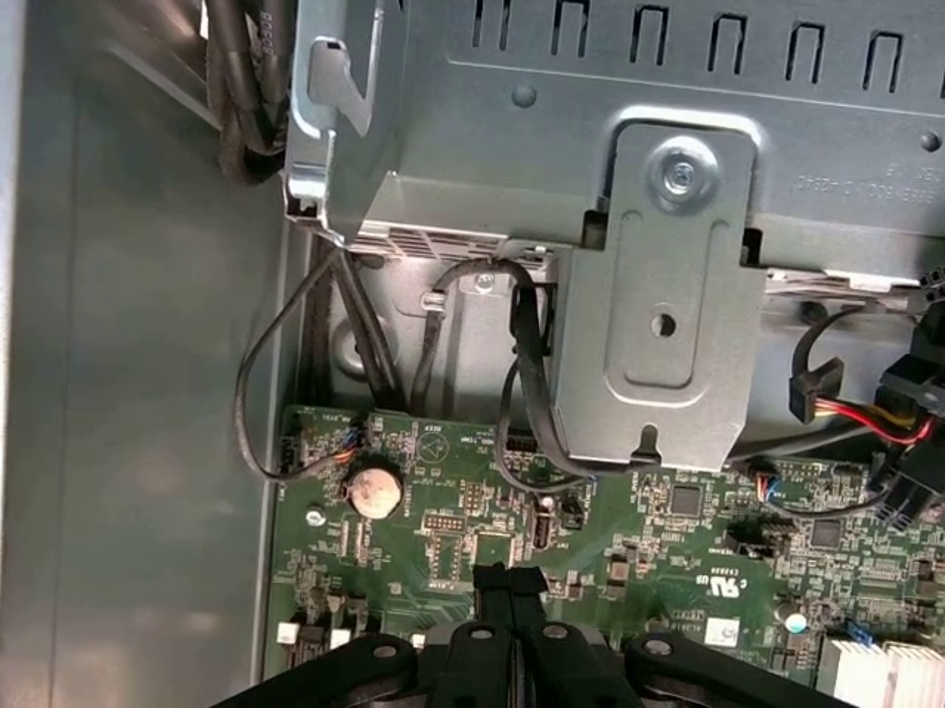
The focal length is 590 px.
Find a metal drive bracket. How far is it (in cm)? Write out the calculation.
Pixel: (657, 309)
Edge pixels: (645, 447), (677, 127)
Size in the image = √((677 - 645)² + (447 - 127)²) = 322 px
True size ≈ 7.9 cm
Distance = focal length · true size / size in the image = 590 · 7.9 / 322 = 14.5 cm
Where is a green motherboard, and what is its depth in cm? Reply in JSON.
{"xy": [647, 549], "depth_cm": 23.4}
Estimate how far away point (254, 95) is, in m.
0.12
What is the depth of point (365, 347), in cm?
23.8
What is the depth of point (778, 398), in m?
0.24
